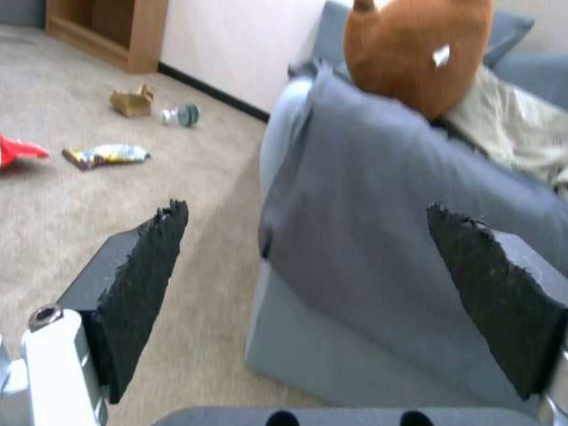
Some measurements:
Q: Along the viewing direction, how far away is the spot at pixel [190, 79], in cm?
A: The camera sees the spot at pixel [190, 79] at a depth of 176.1 cm.
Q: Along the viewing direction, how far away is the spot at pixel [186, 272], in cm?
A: From where the picture was taken, the spot at pixel [186, 272] is about 54.4 cm away.
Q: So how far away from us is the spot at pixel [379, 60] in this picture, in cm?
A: Relative to the camera, the spot at pixel [379, 60] sits at a depth of 58.0 cm.
